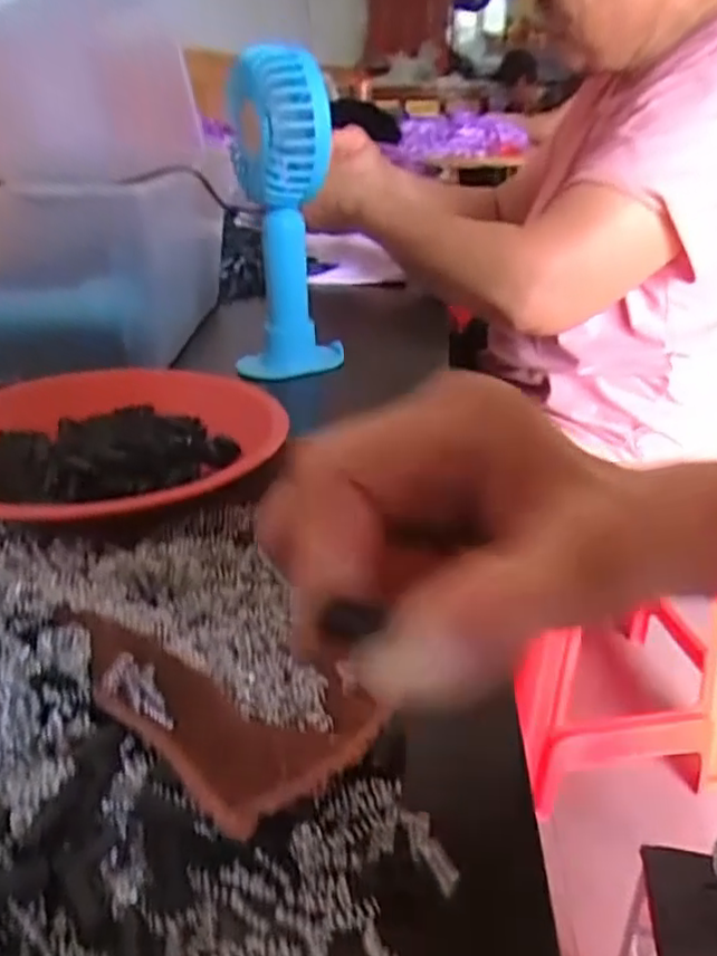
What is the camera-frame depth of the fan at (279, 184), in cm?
56.6
